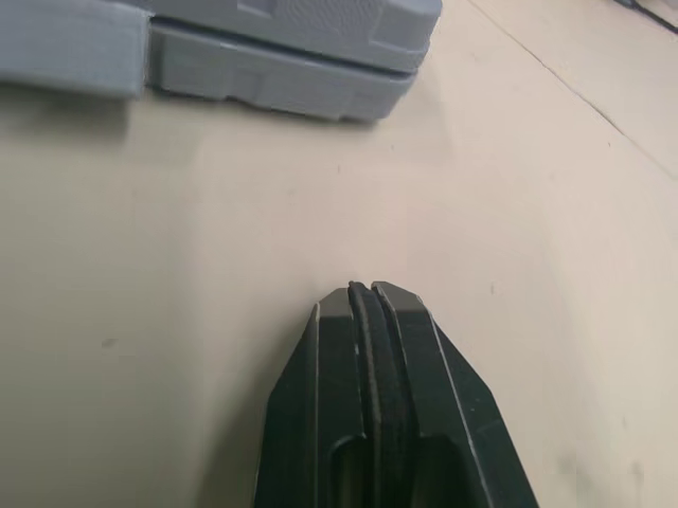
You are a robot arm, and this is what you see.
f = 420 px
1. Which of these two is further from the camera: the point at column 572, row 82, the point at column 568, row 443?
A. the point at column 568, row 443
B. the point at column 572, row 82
B. the point at column 572, row 82
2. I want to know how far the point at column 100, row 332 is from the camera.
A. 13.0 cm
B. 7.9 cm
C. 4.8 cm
B. 7.9 cm
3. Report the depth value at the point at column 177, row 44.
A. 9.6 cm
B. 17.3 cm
A. 9.6 cm
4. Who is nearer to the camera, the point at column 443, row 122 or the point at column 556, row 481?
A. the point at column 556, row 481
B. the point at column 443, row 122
A. the point at column 556, row 481
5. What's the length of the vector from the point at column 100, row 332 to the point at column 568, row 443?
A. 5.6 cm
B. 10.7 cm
B. 10.7 cm
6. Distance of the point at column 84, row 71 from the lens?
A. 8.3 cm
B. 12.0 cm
A. 8.3 cm
